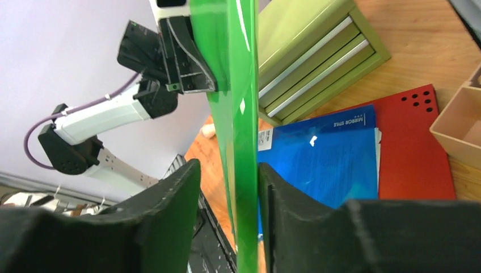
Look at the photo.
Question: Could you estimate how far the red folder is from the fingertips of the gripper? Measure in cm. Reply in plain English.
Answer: I estimate 32.4cm.

